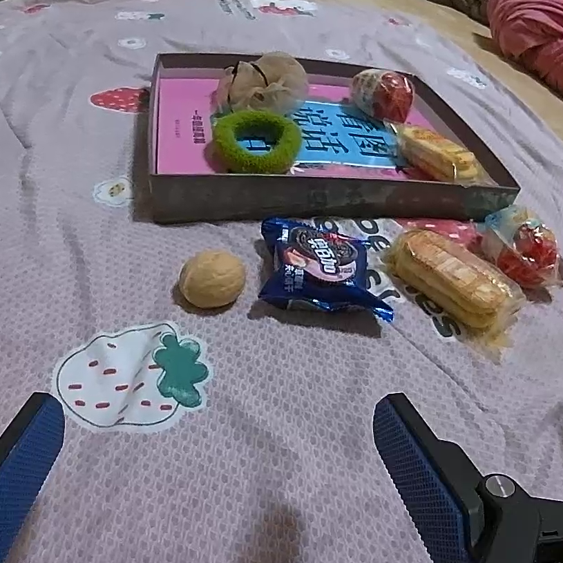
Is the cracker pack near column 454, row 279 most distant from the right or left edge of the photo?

Left

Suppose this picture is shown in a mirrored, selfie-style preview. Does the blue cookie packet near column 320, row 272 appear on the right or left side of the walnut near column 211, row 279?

Left

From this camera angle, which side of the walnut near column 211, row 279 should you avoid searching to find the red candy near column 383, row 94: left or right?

Left

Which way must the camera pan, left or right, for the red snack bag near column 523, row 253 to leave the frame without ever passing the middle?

Left

